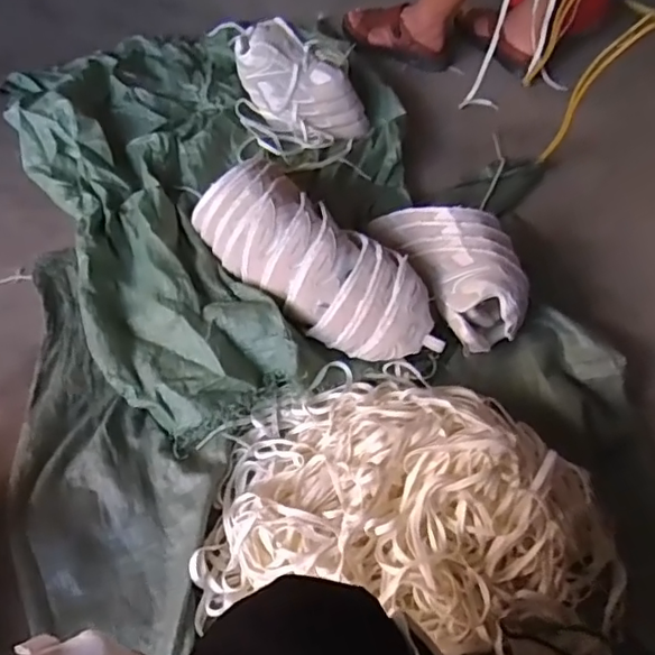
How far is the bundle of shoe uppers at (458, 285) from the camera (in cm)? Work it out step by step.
Edges: (404, 209), (512, 340)
Actual size ≈ 26.1 cm
Size in the image = √((512 - 404)² + (340 - 209)²) = 170 px
Focal length ≈ 630 px
Distance = focal length · actual size / size in the image = 630 · 26.1 / 170 = 96.7 cm
